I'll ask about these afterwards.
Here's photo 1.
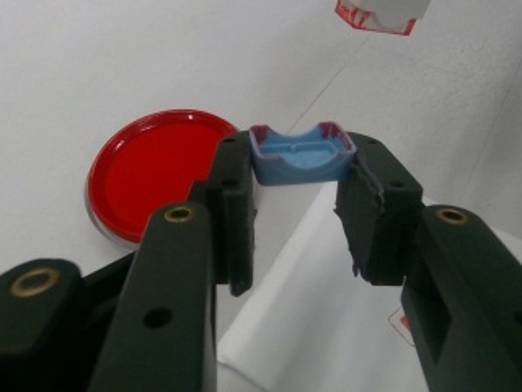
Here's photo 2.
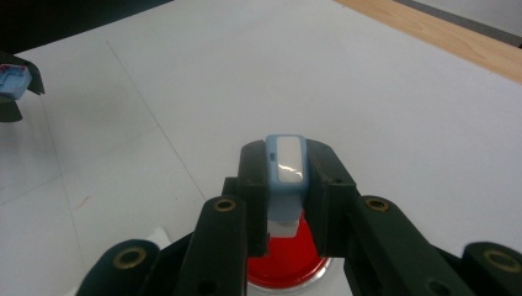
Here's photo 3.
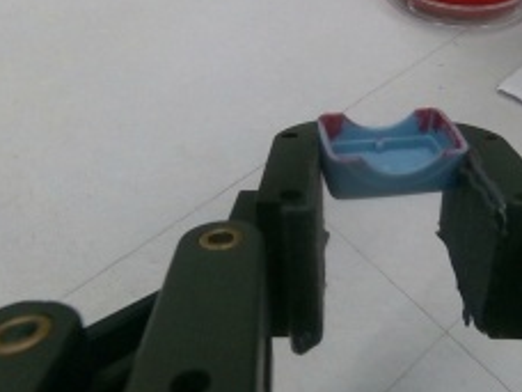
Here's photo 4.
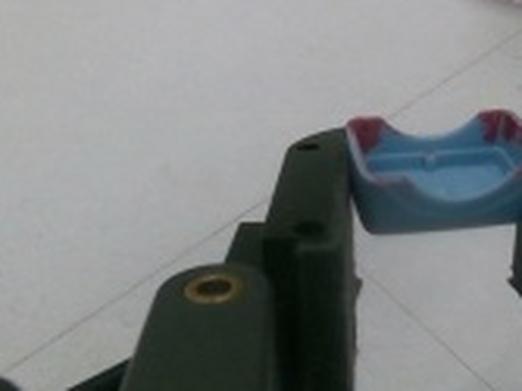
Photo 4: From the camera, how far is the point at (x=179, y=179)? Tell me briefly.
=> Depth: 20 cm.
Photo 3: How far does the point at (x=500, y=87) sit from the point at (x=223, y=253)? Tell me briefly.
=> roughly 17 cm
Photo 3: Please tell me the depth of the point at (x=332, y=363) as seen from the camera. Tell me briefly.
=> 15 cm or so.
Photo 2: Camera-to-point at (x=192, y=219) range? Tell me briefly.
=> Depth: 20 cm.
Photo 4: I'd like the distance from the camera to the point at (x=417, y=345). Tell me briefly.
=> 16 cm, roughly.
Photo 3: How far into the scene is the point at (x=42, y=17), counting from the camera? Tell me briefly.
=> I'd estimate 27 cm.
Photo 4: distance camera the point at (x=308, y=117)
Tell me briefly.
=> About 21 cm from the camera.
